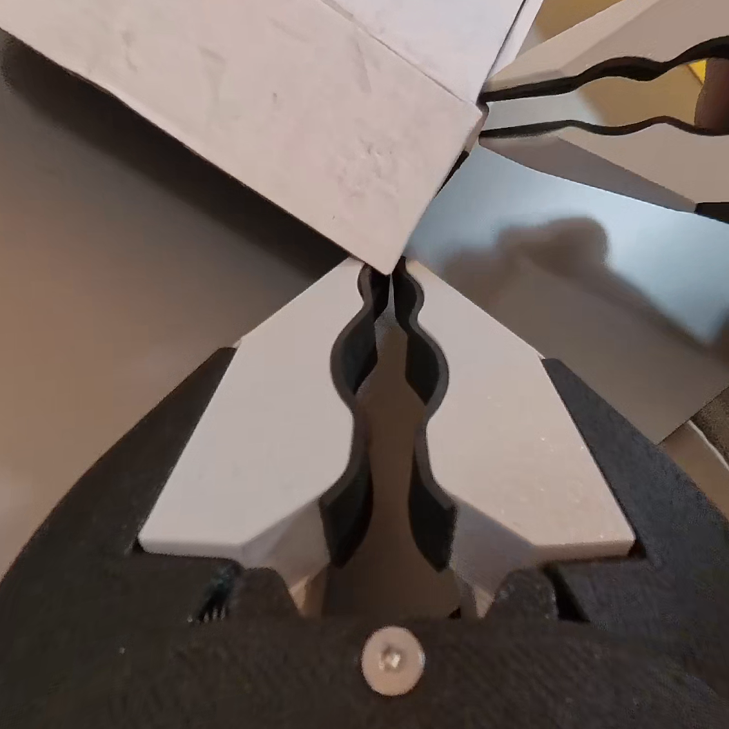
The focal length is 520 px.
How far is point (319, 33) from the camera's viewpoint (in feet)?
0.375

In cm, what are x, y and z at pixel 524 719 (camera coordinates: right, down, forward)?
(1.5, 3.1, 4.9)

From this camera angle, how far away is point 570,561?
0.065 metres

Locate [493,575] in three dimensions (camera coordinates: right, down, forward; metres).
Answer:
(0.018, 0.028, 0.073)

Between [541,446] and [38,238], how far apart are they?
140 millimetres

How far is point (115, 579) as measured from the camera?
0.066m

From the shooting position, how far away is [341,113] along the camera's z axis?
0.377ft

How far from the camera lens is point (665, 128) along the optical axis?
129 mm

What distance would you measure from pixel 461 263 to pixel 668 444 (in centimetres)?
20.7

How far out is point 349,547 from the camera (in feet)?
0.464

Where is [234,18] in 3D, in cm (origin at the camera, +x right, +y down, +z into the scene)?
(-2.8, -7.7, 10.9)

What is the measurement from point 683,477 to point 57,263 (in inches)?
5.98

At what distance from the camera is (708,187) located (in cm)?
13.1

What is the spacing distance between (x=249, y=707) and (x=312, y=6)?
0.431 feet

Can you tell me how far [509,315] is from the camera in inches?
7.64

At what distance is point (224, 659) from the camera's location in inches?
2.16
